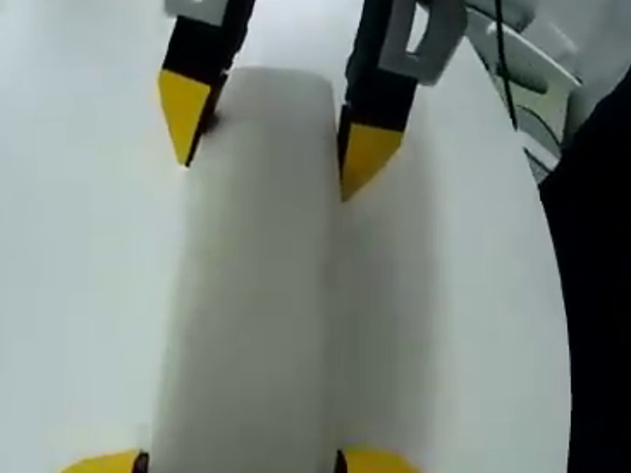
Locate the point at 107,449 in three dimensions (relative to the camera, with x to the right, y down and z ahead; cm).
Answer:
(-7.4, 7.6, 9.9)

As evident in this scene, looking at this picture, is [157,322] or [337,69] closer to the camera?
[157,322]

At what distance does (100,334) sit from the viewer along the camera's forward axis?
120mm

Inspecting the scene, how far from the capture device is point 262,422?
0.287ft

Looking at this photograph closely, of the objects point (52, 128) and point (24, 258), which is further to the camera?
point (52, 128)

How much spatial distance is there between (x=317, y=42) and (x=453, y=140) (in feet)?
0.385

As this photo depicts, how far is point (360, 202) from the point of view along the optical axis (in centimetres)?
16.9

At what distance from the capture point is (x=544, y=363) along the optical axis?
0.476 ft

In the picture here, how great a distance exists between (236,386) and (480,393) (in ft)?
0.346

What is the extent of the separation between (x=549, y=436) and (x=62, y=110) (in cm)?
32.2

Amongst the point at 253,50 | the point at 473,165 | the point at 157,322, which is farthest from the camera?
the point at 253,50

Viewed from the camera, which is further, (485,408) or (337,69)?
(337,69)

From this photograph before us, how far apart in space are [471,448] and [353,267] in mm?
92

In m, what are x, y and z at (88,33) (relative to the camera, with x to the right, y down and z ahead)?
(-0.176, -0.180, 0.227)

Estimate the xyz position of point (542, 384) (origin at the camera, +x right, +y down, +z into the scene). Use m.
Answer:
(0.113, 0.064, 0.140)

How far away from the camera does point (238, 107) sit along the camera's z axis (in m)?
0.147

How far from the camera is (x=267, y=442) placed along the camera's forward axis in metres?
0.085

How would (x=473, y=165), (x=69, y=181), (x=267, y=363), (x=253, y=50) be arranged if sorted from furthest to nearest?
1. (x=253, y=50)
2. (x=473, y=165)
3. (x=69, y=181)
4. (x=267, y=363)

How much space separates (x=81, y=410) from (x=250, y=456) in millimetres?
74

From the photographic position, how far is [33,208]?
0.141 metres

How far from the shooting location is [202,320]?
3.86 inches

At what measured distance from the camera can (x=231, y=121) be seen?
14.3cm

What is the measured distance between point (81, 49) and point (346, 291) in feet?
0.868
